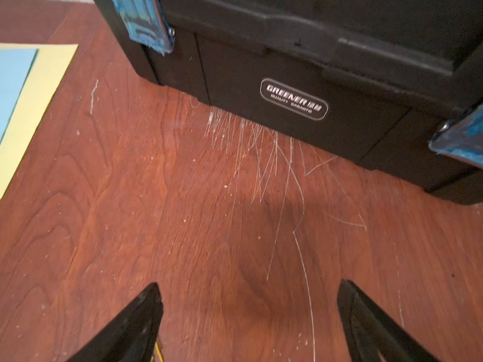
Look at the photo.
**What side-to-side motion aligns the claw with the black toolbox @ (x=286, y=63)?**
22 mm to the right

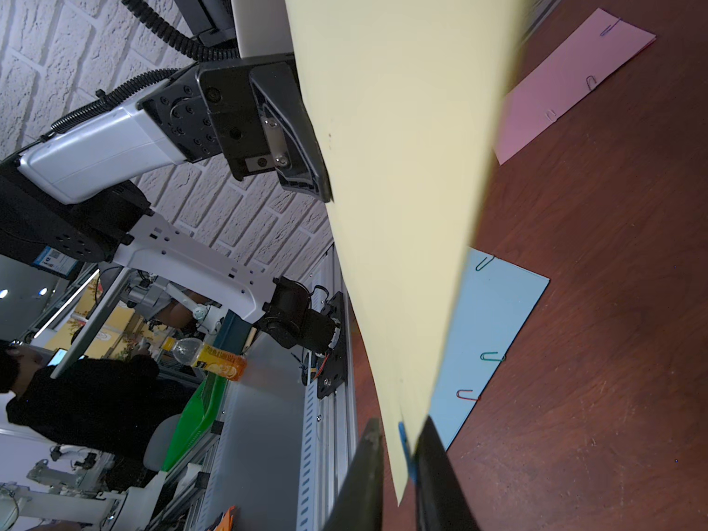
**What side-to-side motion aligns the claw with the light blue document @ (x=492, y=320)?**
97 mm to the right

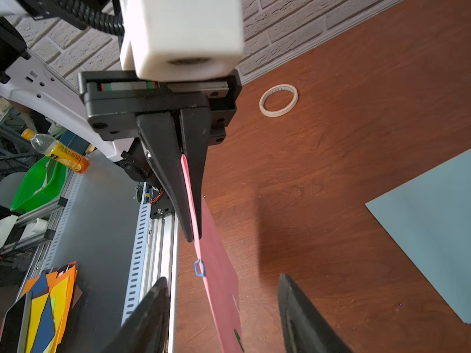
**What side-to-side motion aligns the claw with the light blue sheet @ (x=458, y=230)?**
288 mm to the right

